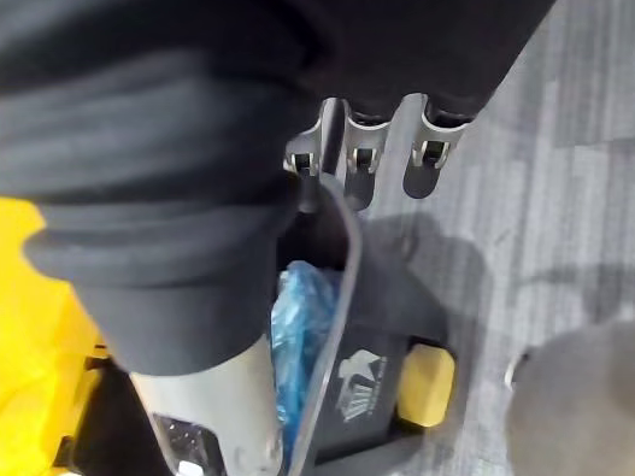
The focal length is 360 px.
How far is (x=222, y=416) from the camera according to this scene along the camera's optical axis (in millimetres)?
70

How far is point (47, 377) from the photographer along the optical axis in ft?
1.06

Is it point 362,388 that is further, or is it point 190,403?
point 362,388

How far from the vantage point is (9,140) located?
0.04m

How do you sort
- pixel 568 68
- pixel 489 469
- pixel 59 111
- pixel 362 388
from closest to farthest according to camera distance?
pixel 59 111 → pixel 362 388 → pixel 489 469 → pixel 568 68

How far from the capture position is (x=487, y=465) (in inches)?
18.54

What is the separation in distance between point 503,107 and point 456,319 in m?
0.36

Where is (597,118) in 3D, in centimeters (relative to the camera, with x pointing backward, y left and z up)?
(-55.3, -40.8, 17.3)

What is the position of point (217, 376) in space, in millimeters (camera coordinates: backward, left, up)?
(-63, 18, -25)

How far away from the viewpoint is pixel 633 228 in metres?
0.48

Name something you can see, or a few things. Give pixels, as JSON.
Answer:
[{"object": "blue bag", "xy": [299, 316]}]

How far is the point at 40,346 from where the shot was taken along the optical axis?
322 millimetres

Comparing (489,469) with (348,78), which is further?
(489,469)

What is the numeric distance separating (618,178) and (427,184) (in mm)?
501

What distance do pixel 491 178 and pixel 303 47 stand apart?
24.72 inches

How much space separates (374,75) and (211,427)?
7.3 cm

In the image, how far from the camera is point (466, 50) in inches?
2.62

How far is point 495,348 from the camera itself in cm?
51.7
